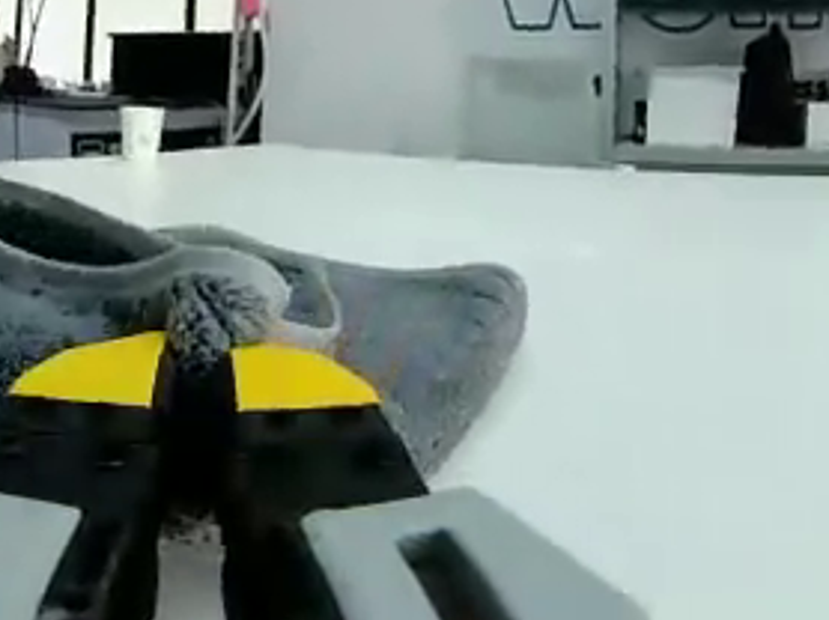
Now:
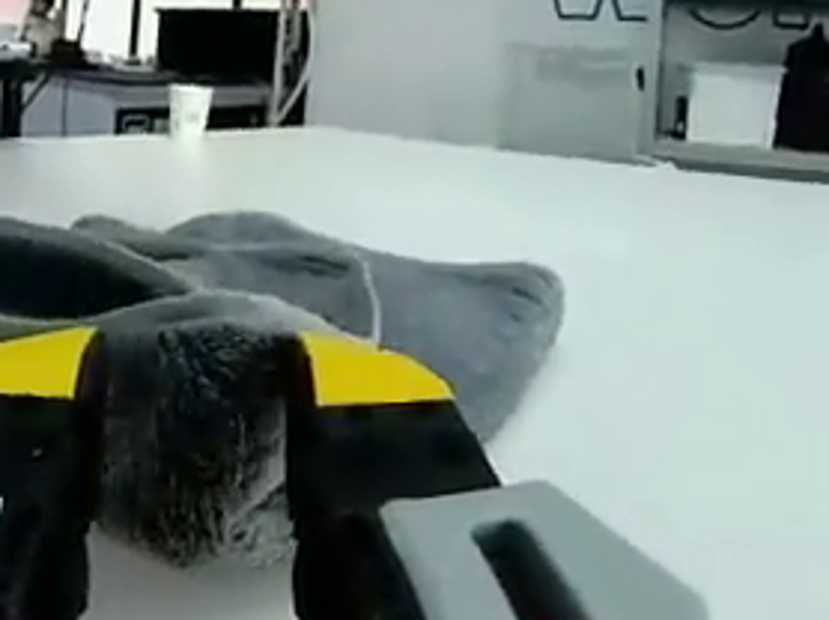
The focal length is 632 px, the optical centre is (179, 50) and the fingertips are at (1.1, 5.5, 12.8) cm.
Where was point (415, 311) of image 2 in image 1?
[374, 320]
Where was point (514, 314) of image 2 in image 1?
[477, 318]
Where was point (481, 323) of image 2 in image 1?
[443, 329]
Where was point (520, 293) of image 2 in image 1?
[481, 295]
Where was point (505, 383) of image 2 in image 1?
[468, 389]
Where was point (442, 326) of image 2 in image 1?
[402, 334]
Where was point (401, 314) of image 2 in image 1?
[359, 324]
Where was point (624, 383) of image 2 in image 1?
[597, 381]
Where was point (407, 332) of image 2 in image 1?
[364, 342]
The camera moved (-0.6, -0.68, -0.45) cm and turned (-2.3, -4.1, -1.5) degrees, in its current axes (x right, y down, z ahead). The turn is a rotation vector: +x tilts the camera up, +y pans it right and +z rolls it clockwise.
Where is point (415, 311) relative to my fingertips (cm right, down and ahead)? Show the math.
Same point in image 1: (374, 320)
Lens distortion: too large to triangulate
Estimated depth ≈ 27.4 cm
Right of the camera ≈ 11.5 cm
Down from the camera ≈ 12.7 cm
Offset = (right, down, depth) - fingertips = (11.5, 12.7, 27.4) - (1.1, 5.5, 12.8) = (10.4, 7.2, 14.6) cm
Would closing now pinch that exact spot? no
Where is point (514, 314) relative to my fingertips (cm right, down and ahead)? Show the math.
Same point in image 1: (477, 318)
Lens distortion: too large to triangulate
Estimated depth ≈ 25.4 cm
Right of the camera ≈ 16.1 cm
Down from the camera ≈ 12.7 cm
Offset = (right, down, depth) - fingertips = (16.1, 12.7, 25.4) - (1.1, 5.5, 12.8) = (15.0, 7.2, 12.6) cm
Would closing now pinch that exact spot? no
